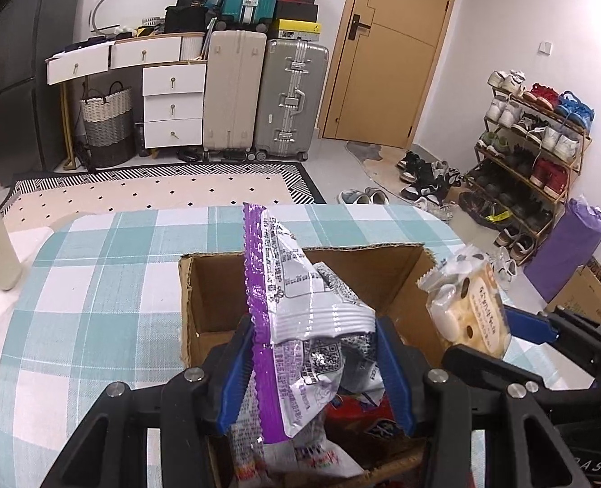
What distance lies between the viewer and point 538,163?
1.303 metres

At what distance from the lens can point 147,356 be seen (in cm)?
25.7

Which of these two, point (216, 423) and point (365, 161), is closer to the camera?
point (216, 423)

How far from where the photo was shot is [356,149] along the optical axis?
243.2 centimetres

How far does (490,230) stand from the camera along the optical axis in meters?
1.254

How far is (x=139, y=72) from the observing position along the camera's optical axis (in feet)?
4.378

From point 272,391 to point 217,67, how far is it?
168.1 centimetres

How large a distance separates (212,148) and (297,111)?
1.923 feet

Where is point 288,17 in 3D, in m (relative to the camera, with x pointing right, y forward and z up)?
(-0.104, 1.328, 1.442)

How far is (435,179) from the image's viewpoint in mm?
2048

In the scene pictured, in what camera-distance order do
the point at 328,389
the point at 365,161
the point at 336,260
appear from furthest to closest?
the point at 365,161 > the point at 336,260 > the point at 328,389

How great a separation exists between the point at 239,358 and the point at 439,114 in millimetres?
3189

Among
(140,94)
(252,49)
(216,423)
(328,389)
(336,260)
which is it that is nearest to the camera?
(216,423)

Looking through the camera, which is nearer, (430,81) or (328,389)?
(328,389)

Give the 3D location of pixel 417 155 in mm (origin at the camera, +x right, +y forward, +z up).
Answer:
(1093, 2366, 843)

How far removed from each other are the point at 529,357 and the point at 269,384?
46.4 centimetres

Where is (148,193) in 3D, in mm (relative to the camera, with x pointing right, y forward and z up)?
(-853, 1375, 286)

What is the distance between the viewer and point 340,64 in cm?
209.4

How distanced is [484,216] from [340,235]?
1327mm

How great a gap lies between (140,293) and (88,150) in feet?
6.382

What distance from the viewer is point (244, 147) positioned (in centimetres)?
168.7

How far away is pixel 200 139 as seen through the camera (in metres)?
1.622

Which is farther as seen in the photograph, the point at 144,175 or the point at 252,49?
the point at 144,175
